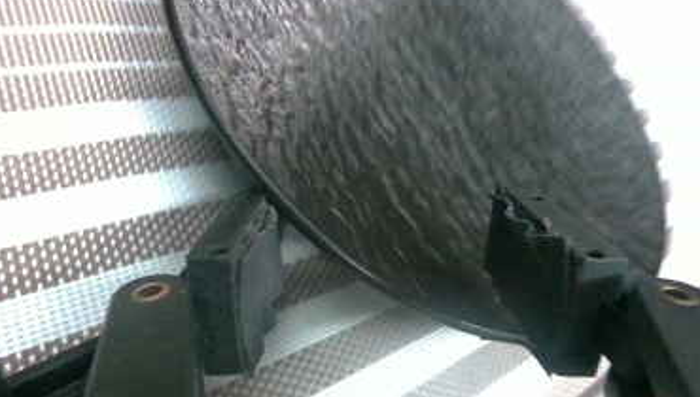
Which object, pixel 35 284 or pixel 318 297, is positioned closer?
pixel 35 284

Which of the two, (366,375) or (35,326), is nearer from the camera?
(35,326)

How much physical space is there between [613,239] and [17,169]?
184 millimetres

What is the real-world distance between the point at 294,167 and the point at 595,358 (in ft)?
0.245

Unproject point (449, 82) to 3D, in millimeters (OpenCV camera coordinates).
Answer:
(40, -47, 165)

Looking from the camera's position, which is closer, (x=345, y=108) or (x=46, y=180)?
(x=46, y=180)

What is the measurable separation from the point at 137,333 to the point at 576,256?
7.1cm

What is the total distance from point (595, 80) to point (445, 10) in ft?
0.280

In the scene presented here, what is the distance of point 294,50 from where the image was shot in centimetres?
12.3

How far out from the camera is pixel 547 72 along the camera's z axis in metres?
0.194

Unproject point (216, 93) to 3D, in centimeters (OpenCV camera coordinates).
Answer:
(-3.2, -2.5, 9.8)

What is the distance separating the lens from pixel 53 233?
9.2 centimetres

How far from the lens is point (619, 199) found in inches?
6.58

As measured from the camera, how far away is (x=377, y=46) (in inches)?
5.91

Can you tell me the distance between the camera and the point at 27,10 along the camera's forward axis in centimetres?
11.1

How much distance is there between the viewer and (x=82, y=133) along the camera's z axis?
104 millimetres

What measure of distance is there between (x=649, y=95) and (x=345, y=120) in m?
0.254

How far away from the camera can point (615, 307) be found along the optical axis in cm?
7.0

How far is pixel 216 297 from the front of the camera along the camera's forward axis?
6.7 centimetres

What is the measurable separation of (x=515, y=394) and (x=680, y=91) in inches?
11.41

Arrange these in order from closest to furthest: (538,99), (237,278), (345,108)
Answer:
(237,278) → (345,108) → (538,99)

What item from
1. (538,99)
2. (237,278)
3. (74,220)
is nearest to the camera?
(237,278)

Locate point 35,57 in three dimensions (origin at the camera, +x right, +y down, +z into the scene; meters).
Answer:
(-0.083, -0.037, 0.107)
